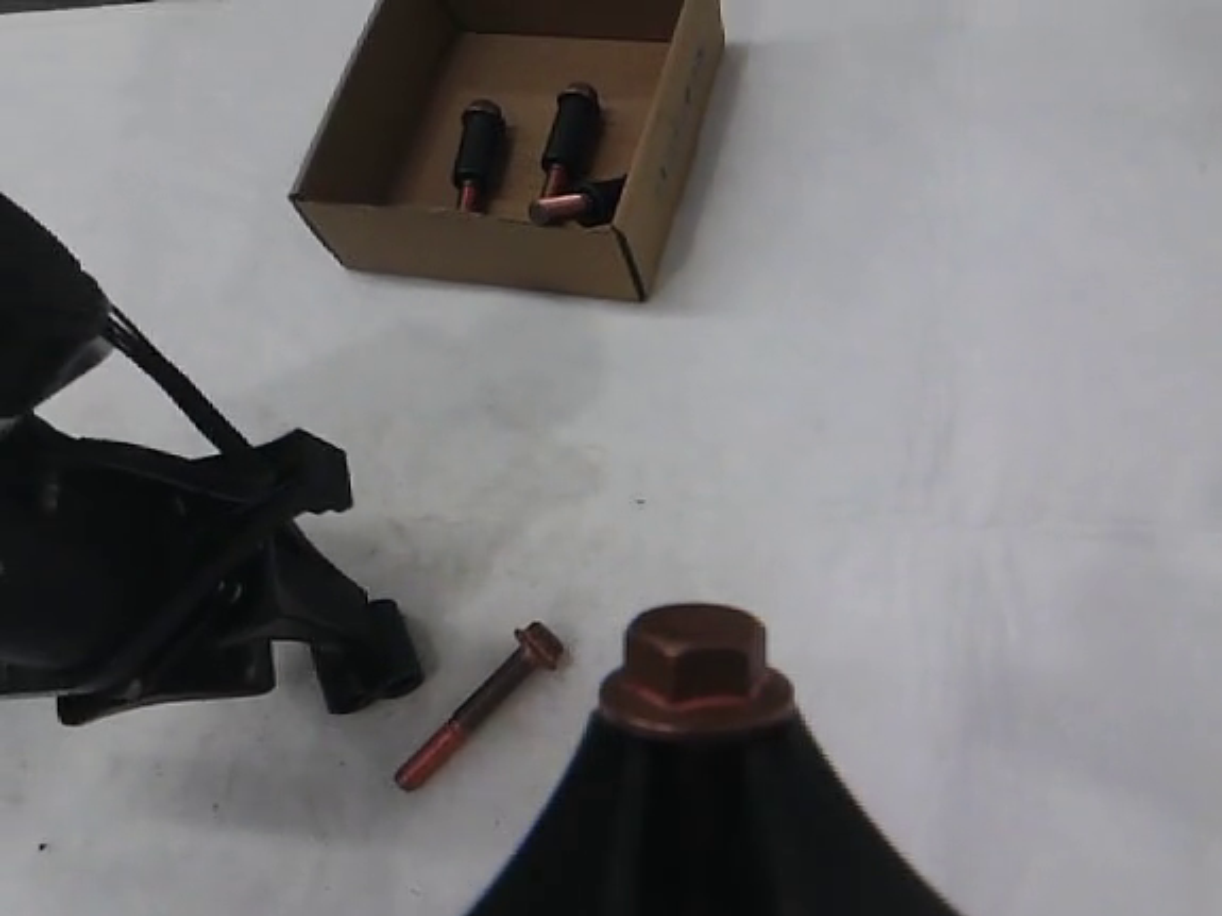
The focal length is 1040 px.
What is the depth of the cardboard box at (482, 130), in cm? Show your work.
Actual size: about 16.6 cm
Opposite edges: (326, 113), (696, 154)
Size in pixels = sqrt((696 - 326)^2 + (154 - 113)^2) = 372 px
Depth = focal length * actual size / size in pixels = 1040 * 16.6 / 372 = 46.4 cm
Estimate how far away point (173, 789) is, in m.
0.394
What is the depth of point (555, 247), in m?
0.431
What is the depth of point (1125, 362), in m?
0.401
